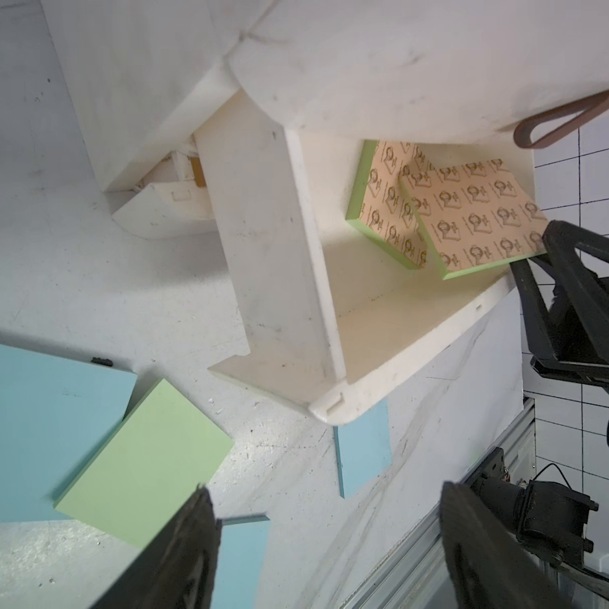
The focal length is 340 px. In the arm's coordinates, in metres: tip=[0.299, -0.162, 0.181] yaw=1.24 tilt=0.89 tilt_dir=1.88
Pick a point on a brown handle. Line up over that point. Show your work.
Brown handle: at (594, 104)
Spot straight below the gripper: (138, 397)
Gap right in the image ≈ 0.104 m
Gap up in the image ≈ 0.126 m
Image right, in the arm's axes = (cos(yaw), sin(yaw)) = (cos(1.24), sin(1.24)) = (0.325, 0.946)
Image up, in the arm's axes = (-sin(yaw), cos(yaw)) = (-0.946, 0.325)
Move = gap right × image right + gap up × image up = 0.104 × (0.325, 0.946) + 0.126 × (-0.946, 0.325) = (-0.085, 0.139) m
Target = tip + move = (0.299, -0.162) + (-0.085, 0.139) = (0.214, -0.023) m
Distance to move = √((-0.085)² + 0.139²) = 0.163 m
Lined up before moving (within 0.02 m)? 0.163 ≥ 0.02, so no
